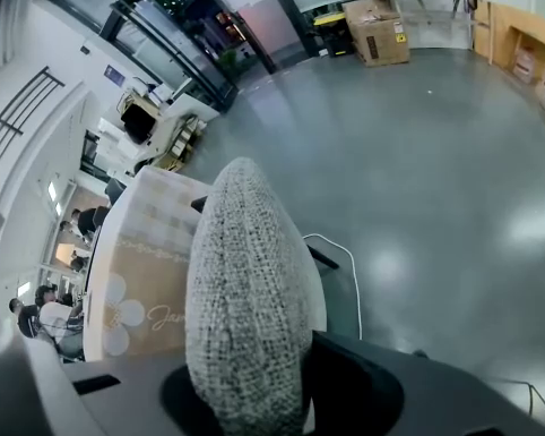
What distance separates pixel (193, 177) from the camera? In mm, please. It's roughly 2141 millimetres from the lens.
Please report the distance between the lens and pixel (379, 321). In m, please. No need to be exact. Roughly 0.56 metres.
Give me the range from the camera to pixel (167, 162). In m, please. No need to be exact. It's roughly 2.51 metres from the lens.
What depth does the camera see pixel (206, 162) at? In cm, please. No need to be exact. Depth: 212 centimetres.
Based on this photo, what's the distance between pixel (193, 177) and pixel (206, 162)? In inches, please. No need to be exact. Close to 10 inches.
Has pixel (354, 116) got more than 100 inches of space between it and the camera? no
